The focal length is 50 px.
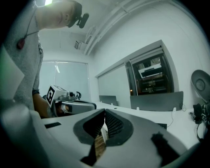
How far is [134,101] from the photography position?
73.7 centimetres

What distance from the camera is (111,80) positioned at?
1.473 metres

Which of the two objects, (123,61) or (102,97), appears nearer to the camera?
(123,61)

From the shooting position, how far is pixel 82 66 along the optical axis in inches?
70.85

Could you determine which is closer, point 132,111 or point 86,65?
point 132,111

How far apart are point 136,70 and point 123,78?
0.364 metres

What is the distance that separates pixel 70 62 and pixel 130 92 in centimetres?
218.6

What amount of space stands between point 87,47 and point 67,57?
2.877 ft

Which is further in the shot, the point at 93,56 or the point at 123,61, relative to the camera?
the point at 93,56

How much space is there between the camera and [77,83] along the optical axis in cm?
161.2

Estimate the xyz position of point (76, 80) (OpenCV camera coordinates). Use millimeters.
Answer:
(-1051, -113, 1599)

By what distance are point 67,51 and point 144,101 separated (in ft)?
9.134

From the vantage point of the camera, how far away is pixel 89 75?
6.248 feet

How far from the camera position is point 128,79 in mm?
1050

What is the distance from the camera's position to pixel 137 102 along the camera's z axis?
2.309ft

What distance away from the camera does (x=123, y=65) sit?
44.74 inches

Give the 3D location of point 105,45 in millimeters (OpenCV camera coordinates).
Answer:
(6, -1291, 1423)
